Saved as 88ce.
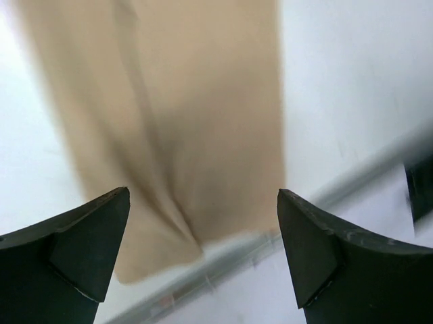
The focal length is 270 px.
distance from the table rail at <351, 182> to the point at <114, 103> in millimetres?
284 mm
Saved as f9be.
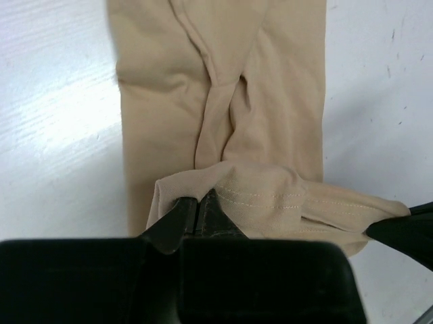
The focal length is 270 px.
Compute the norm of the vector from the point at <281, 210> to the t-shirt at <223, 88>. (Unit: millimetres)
123 mm
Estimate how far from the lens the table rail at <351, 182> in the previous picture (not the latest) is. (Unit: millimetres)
325 mm
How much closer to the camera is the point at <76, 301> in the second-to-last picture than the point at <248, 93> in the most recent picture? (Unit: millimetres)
158 mm
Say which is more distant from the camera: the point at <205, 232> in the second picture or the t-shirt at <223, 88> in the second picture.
the t-shirt at <223, 88> in the second picture
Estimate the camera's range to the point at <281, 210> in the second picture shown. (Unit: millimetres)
183 mm
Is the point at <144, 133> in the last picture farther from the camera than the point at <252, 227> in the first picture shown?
no
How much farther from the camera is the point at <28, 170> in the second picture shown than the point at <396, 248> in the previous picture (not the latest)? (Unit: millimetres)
143 mm
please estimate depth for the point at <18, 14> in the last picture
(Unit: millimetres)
197 mm
